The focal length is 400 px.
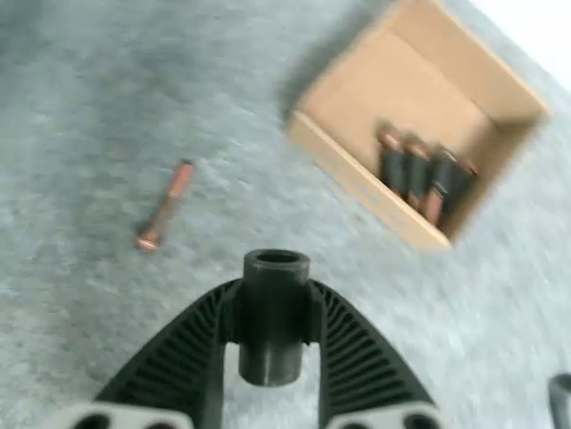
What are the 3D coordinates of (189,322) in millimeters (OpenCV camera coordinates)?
(-27, 27, 103)

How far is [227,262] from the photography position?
1.030 feet

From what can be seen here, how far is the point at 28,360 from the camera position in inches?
11.05

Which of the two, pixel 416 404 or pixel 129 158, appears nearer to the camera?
pixel 416 404

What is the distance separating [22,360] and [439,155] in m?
0.354

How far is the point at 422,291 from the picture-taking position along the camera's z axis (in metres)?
0.337

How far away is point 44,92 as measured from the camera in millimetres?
307

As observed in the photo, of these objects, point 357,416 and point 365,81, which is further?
point 365,81

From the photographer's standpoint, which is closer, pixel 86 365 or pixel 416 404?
pixel 416 404

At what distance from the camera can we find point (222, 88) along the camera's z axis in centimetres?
33.3

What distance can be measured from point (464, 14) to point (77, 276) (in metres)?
0.408

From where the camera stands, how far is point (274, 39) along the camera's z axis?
1.139 feet

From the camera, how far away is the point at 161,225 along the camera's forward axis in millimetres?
309

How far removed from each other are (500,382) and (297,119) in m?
0.274

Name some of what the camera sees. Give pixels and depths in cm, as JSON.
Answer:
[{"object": "sleeve", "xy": [274, 336], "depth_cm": 11.9}]

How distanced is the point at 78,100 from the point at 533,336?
0.422 metres

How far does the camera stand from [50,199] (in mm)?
297

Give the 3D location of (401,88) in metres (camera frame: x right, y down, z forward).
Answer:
(0.095, -0.112, 0.361)
